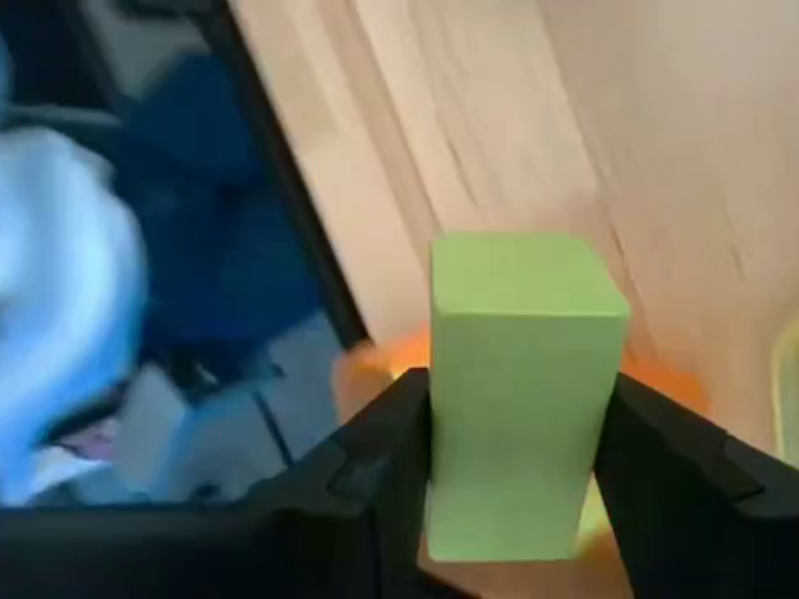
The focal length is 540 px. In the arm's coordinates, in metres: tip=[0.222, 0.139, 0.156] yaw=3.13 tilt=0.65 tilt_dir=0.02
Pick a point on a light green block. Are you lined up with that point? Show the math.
Light green block: at (523, 391)
Where the gripper would land if it went straight down: (510, 387)
Gap right in the image ≈ 0.013 m
Gap up in the image ≈ 0.011 m
Image right, in the arm's axes = (cos(yaw), sin(yaw)) = (cos(3.13), sin(3.13)) = (-1.000, 0.012)
Image up, in the arm's axes = (-sin(yaw), cos(yaw)) = (-0.012, -1.000)
Move = gap right · image right + gap up · image up = 0.013 · (-1.000, 0.012) + 0.011 · (-0.012, -1.000) = (-0.013, -0.011) m
Goal = tip + move = (0.222, 0.139) + (-0.013, -0.011) = (0.209, 0.128) m
Length of the move = √((-0.013)² + (-0.011)²) = 0.017 m
Lined up (within 0.02 m)? 0.017 < 0.02, so yes
